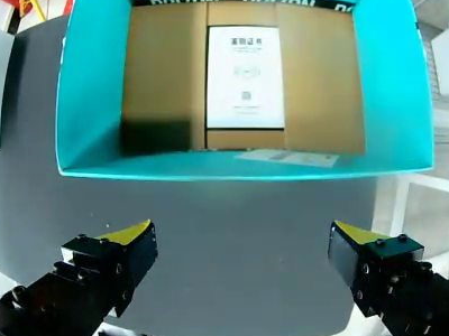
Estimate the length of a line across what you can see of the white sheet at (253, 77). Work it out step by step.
Real span ~ 11.4 cm
Edge pixels: (207, 77), (282, 77)
Span in pixels = 282 - 207 = 75 px
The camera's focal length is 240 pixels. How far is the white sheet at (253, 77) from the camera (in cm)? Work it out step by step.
Depth = focal length * real span / span in pixels = 240 * 11.4 / 75 = 36.5 cm
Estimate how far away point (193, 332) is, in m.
0.355
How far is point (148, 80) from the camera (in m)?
0.342
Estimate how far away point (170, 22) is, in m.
0.340
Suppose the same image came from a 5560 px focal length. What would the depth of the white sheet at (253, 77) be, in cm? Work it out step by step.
Depth = focal length * real span / span in pixels = 5560 * 11.4 / 75 = 845.1 cm
